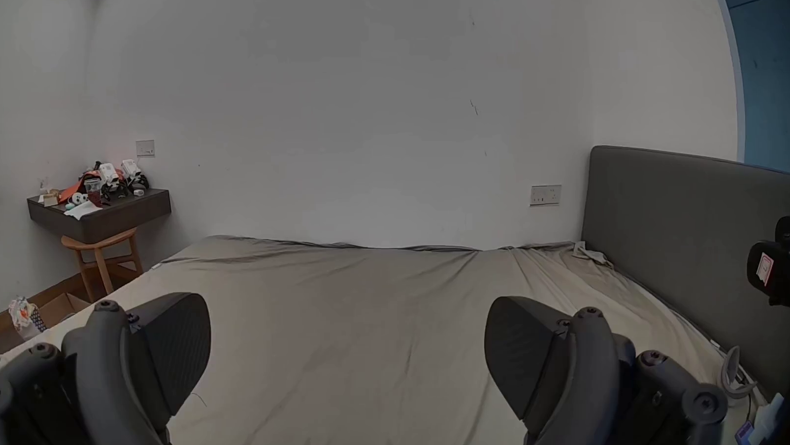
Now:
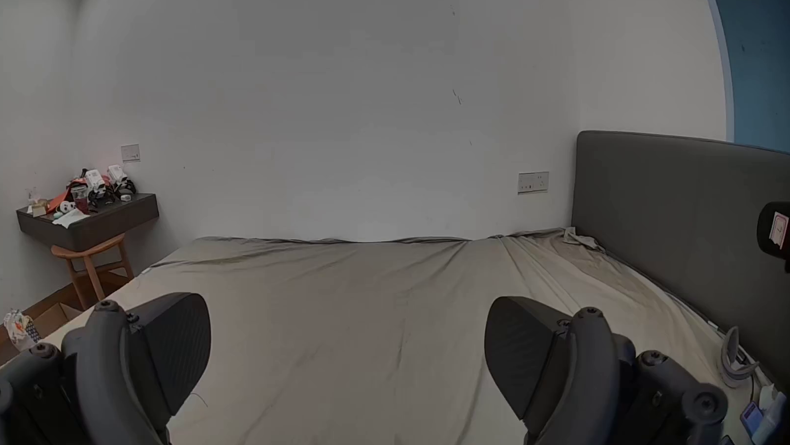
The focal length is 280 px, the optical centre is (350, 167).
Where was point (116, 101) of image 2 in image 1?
[133, 96]
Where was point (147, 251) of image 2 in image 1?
[157, 246]
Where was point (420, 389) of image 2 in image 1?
[427, 396]
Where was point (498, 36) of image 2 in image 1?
[516, 48]
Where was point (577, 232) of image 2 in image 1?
[587, 247]
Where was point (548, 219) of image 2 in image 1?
[559, 233]
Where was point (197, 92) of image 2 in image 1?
[215, 92]
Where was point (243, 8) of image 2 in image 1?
[264, 9]
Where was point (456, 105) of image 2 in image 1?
[473, 116]
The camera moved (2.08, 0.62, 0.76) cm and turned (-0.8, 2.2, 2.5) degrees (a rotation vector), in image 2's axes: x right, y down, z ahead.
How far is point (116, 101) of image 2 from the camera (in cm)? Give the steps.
In image 1: (133, 96)
Lens distortion: too large to triangulate
Estimated depth: about 131.0 cm
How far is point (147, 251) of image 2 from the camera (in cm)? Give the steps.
In image 1: (157, 246)
Lens distortion: too large to triangulate
Estimated depth: about 145.4 cm
